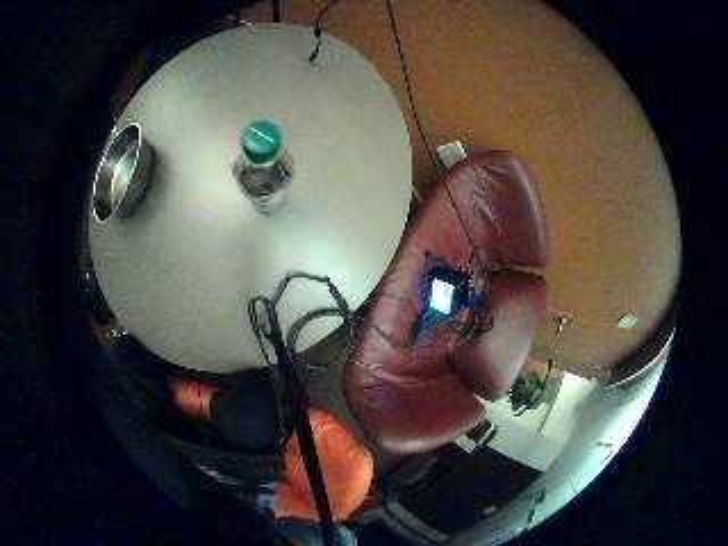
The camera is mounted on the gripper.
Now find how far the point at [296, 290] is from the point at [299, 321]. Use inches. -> Around 2.4 inches.
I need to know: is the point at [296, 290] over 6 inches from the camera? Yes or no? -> Yes
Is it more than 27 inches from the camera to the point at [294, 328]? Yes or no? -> No
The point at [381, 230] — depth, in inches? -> Depth: 14.3 inches.
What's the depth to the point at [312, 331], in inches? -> Around 12.7 inches.
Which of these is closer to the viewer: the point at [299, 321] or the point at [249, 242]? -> Going with the point at [249, 242].
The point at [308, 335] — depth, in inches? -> Its depth is about 12.6 inches.
